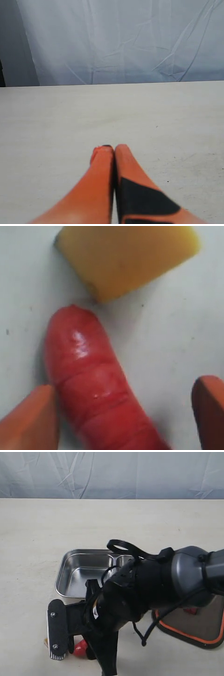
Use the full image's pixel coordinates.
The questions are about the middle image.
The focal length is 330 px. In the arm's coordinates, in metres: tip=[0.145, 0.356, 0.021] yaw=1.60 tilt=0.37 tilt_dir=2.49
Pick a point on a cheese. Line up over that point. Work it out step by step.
Cheese: pixel (126, 232)
Spot straight below the gripper: (131, 409)
Error right in the picture ~ -0.008 m
Error up in the picture ~ 0.059 m
Picture right, in the arm's axes = (cos(yaw), sin(yaw)) = (cos(1.60), sin(1.60)) = (-0.029, 1.000)
Picture up, in the arm's axes = (-sin(yaw), cos(yaw)) = (-1.000, -0.029)
Move = error right * picture right + error up * picture up = -0.008 * (-0.029, 1.000) + 0.059 * (-1.000, -0.029) = (-0.059, -0.010) m
Goal = tip + move = (0.145, 0.356) + (-0.059, -0.010) = (0.086, 0.346) m
Length of the move = sqrt((-0.059)**2 + (-0.010)**2) = 0.060 m
Lined up already (within 0.02 m)? 0.060 >= 0.02, so no
